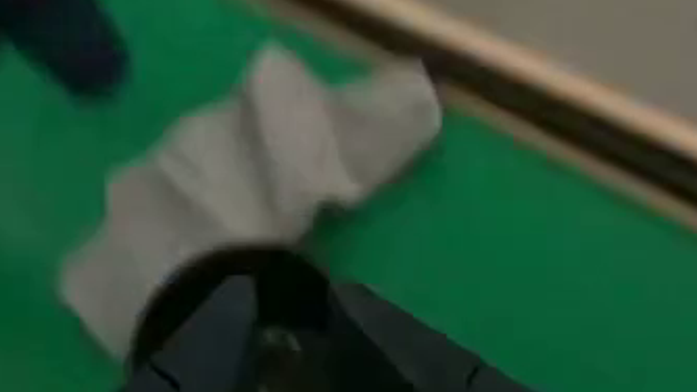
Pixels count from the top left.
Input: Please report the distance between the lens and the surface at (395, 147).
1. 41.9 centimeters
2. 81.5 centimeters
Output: 1. 41.9 centimeters
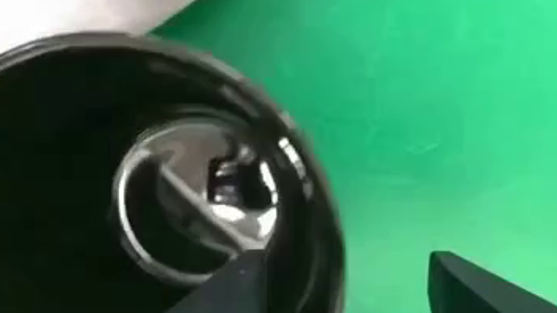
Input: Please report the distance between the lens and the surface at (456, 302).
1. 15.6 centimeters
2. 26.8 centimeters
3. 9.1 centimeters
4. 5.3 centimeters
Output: 3. 9.1 centimeters
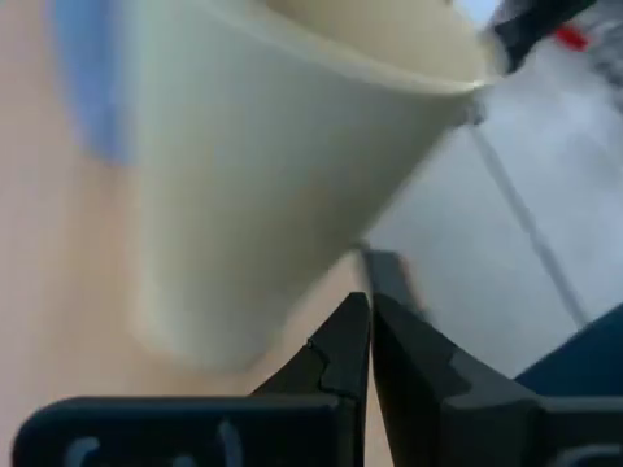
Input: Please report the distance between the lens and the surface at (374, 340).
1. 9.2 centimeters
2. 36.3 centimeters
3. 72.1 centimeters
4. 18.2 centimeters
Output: 1. 9.2 centimeters
